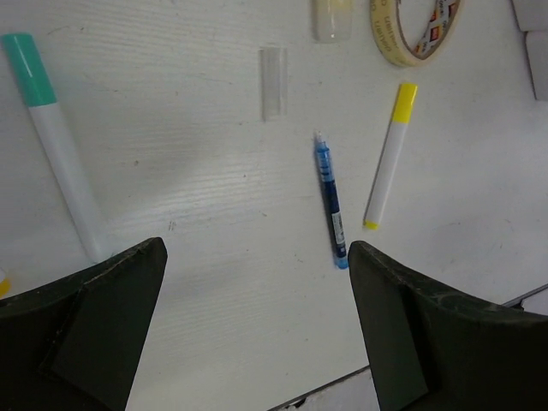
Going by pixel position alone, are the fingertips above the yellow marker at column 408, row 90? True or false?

false

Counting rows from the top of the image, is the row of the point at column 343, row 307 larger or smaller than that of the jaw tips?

larger

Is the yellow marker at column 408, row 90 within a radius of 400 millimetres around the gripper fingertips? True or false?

true

